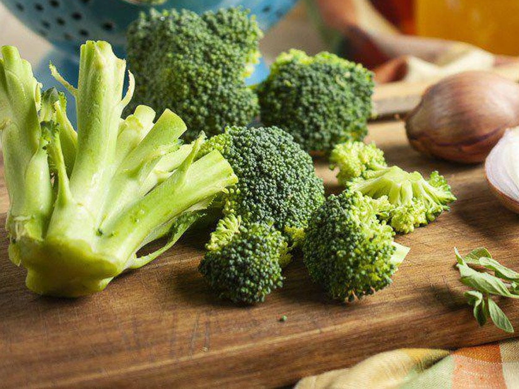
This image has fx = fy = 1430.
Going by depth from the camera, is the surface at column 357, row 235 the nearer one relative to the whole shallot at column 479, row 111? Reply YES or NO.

YES

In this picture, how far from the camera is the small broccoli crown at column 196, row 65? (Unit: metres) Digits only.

0.515

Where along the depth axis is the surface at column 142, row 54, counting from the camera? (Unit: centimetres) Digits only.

52.9

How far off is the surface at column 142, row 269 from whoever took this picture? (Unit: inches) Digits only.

18.9

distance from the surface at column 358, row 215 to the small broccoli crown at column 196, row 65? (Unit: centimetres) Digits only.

8.8

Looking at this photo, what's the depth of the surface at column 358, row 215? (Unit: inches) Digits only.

18.7

